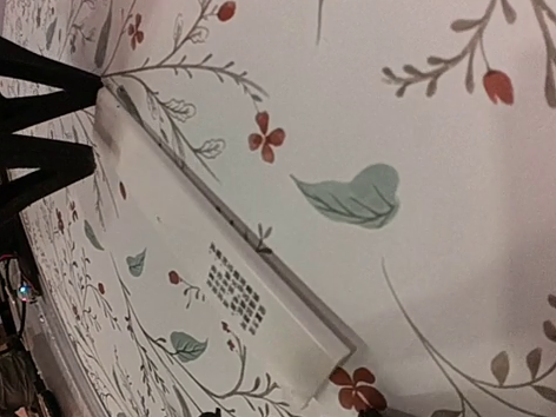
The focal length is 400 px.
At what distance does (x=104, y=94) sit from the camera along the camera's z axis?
167 millimetres

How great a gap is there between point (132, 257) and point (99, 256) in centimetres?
5.0

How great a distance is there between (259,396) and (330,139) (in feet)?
0.288

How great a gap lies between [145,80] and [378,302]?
113 millimetres

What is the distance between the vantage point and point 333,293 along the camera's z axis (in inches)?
3.67

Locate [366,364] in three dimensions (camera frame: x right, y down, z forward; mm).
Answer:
(21, 37, 89)

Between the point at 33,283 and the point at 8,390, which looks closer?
the point at 33,283

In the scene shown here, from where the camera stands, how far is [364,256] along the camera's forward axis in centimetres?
8.5

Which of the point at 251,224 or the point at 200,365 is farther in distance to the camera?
the point at 200,365

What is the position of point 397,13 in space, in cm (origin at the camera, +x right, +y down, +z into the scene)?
(2.3, -3.7, 6.9)

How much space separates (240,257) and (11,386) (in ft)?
9.544

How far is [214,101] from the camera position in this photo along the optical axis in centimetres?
11.2

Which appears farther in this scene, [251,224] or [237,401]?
[237,401]

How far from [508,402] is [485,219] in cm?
3.8

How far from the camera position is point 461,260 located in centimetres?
6.9

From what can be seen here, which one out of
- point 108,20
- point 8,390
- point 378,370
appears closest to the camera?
point 378,370

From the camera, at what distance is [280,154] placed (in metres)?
0.097

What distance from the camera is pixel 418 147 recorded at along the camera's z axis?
0.072 meters

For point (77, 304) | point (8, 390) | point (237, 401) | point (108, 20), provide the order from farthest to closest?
1. point (8, 390)
2. point (77, 304)
3. point (108, 20)
4. point (237, 401)

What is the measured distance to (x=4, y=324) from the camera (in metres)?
2.868

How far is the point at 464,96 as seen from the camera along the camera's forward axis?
0.063m

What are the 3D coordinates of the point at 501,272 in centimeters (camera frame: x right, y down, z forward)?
(4.0, 1.1, 6.4)

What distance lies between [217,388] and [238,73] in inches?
4.46
